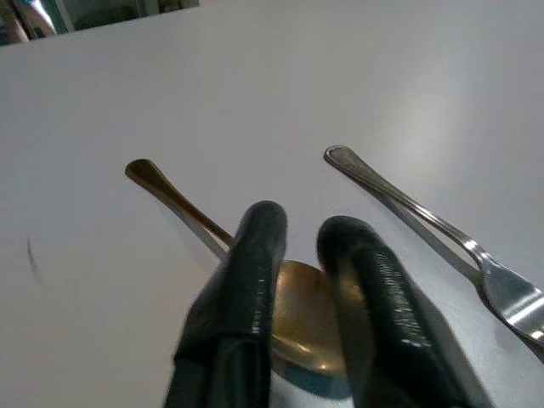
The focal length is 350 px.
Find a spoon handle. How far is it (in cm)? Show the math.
Pixel: (341, 157)
Opposite edges: (327, 148), (485, 257)
Size in the image = √((485 − 327)² + (257 − 148)²) = 192 px
True size ≈ 12.3 cm
Distance = focal length × true size / size in the image = 350 × 12.3 / 192 = 22.4 cm
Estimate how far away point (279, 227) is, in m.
0.095
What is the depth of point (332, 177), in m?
0.230
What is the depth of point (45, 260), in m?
0.185
